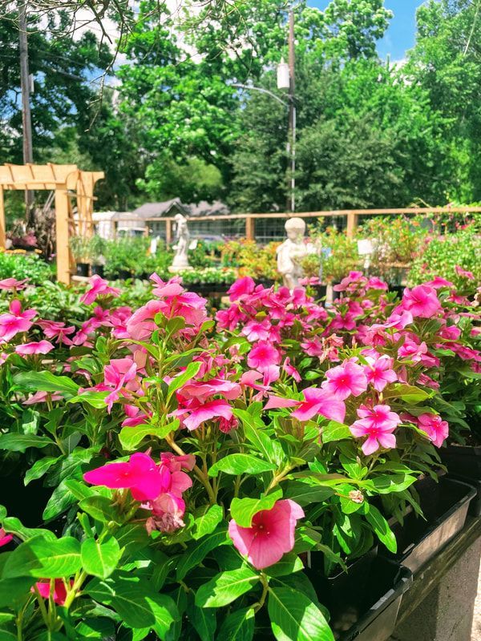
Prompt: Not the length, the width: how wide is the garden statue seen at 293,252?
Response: About 22 centimetres

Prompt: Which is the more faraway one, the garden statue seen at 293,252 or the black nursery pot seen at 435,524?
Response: The garden statue

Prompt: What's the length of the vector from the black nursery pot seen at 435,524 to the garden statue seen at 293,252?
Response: About 293 centimetres

